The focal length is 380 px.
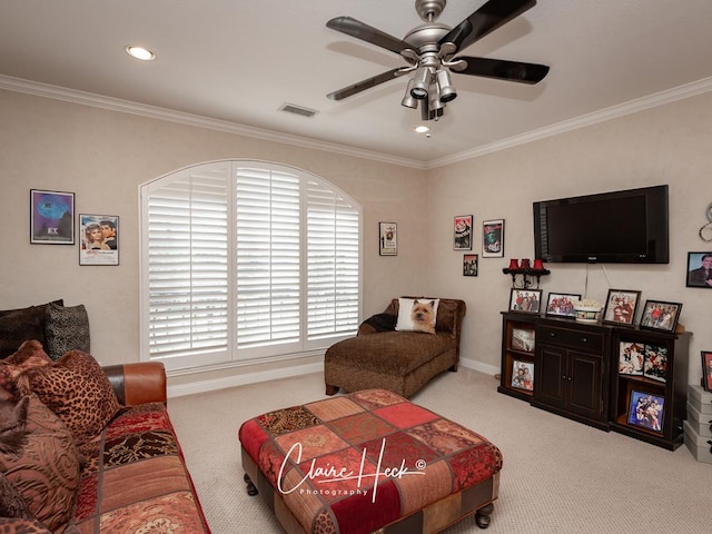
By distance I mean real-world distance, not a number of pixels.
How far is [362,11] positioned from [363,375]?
9.22ft

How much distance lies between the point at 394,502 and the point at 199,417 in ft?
7.38

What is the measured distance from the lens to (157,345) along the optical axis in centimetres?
356

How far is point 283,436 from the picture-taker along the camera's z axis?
6.42ft

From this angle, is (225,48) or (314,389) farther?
(314,389)

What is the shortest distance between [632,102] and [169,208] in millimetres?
4170

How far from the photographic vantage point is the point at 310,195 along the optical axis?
4383 mm

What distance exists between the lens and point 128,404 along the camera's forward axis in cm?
236

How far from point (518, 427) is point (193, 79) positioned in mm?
3717

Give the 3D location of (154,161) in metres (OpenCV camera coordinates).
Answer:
(-1.85, -0.96, 3.52)

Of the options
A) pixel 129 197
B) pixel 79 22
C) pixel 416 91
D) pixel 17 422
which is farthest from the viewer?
pixel 129 197

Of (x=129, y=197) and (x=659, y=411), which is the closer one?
(x=659, y=411)

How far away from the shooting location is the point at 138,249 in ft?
11.3

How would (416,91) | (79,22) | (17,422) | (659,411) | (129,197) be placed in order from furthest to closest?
1. (129,197)
2. (659,411)
3. (79,22)
4. (416,91)
5. (17,422)

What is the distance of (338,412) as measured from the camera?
2.24 metres

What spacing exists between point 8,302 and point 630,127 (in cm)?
526

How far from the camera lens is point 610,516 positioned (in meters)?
2.02

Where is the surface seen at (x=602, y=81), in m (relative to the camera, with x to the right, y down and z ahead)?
(1.85, -1.39, 2.88)

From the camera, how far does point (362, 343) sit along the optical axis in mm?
3773

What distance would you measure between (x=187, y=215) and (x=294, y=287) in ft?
4.36

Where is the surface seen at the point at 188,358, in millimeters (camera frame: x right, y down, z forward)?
(-1617, 887, 3713)

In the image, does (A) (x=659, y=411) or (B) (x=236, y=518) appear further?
(A) (x=659, y=411)

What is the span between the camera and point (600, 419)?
10.1 ft
